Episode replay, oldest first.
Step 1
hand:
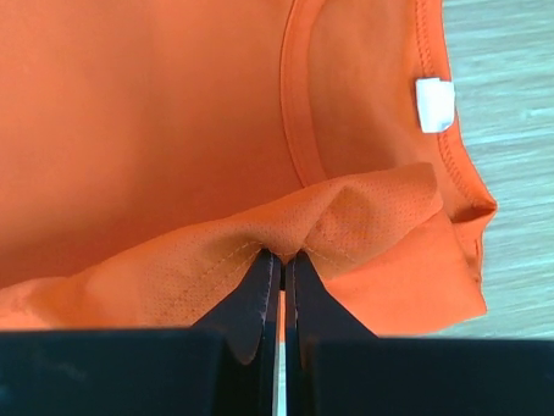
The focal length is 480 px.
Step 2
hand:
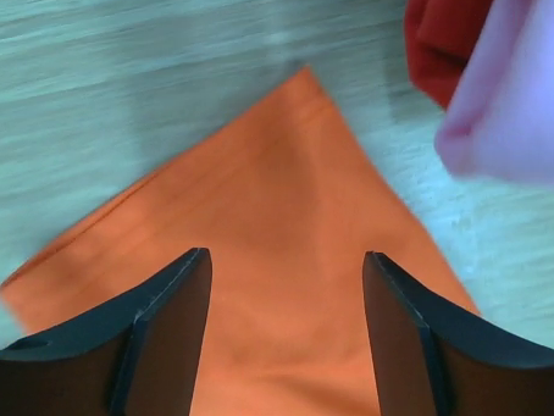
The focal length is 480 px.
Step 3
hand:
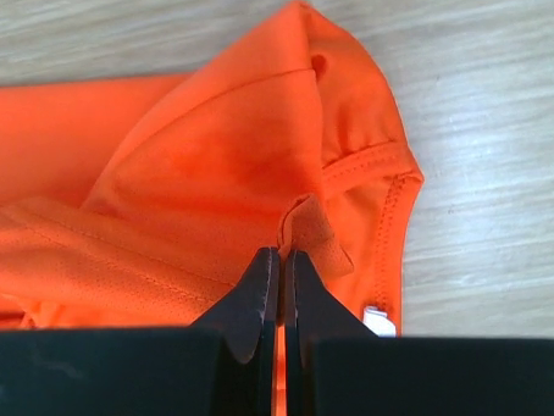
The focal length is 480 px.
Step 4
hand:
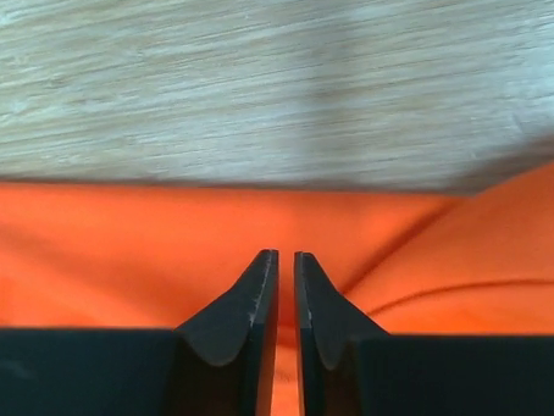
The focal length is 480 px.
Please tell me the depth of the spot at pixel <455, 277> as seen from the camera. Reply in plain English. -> It's 0.16 m away.
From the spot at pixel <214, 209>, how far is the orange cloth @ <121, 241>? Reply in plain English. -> It's about 0.05 m.
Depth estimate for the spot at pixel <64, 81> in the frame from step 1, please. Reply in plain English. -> The depth is 0.22 m.
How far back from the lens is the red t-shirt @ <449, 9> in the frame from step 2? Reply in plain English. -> Somewhere near 0.11 m.
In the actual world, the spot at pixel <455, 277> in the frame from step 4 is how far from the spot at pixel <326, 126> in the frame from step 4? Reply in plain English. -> About 0.07 m apart.
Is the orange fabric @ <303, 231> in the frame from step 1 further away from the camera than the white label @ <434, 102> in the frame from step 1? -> no
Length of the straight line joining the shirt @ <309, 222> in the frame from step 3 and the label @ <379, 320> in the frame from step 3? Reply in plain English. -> Somewhere around 0.10 m.
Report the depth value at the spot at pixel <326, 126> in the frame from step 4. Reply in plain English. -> Depth: 0.18 m.
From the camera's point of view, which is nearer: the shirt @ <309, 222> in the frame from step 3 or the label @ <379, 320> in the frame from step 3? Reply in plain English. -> Looks like the shirt.
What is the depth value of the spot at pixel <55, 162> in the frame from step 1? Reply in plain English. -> Roughly 0.23 m.
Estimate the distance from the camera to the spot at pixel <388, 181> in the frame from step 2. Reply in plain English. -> The spot at pixel <388, 181> in the frame from step 2 sits about 0.19 m away.
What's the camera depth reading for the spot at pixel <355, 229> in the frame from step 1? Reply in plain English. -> Roughly 0.17 m from the viewpoint.
